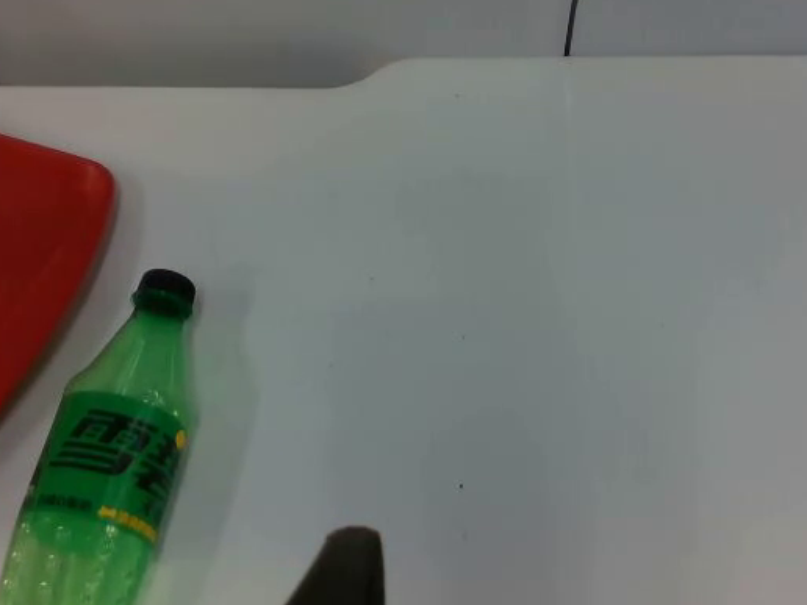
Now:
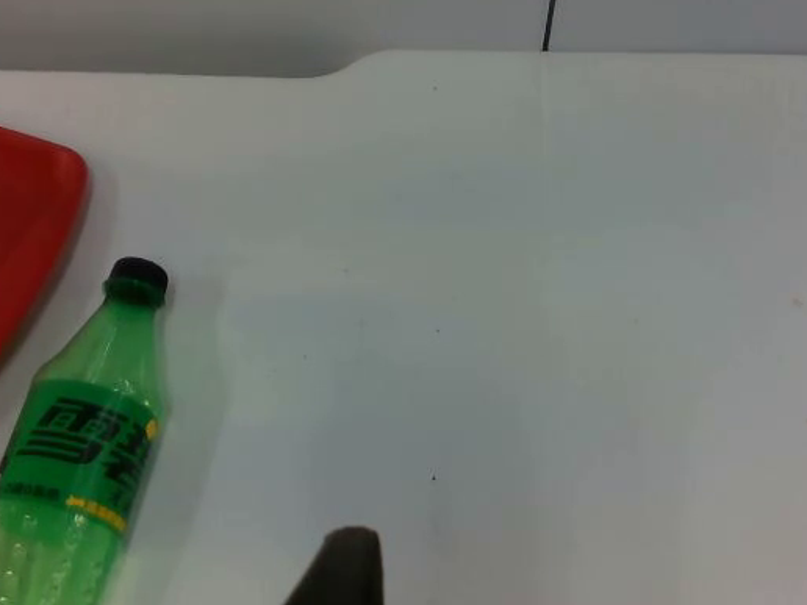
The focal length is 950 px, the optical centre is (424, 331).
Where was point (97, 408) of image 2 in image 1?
[128, 420]
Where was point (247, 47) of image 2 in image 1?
[269, 58]
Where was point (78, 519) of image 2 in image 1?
[110, 530]
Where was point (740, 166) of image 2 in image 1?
[765, 167]
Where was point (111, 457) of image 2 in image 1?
[142, 467]
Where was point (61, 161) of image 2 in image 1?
[88, 175]
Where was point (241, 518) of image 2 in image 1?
[270, 526]
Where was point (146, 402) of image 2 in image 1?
[175, 413]
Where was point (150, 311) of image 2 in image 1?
[178, 323]
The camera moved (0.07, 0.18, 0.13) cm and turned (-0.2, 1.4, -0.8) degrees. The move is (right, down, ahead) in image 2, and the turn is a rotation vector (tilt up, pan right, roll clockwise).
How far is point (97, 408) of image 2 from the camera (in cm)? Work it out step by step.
Same point in image 1: (128, 420)
Lens distortion: small
Without the rotation = (128, 420) rotated by (0.2, -1.4, 0.8) degrees = (101, 413)
Shift in y = 413 − 408 = 5 px, too small to triangulate
Depth ≈ 43.9 cm
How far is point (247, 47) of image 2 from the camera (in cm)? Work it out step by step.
Same point in image 1: (269, 58)
Lens distortion: small
Without the rotation = (269, 58) rotated by (0.2, -1.4, 0.8) degrees = (249, 51)
Shift in y = 51 − 47 = 4 px, too small to triangulate
Depth ≈ 65.3 cm
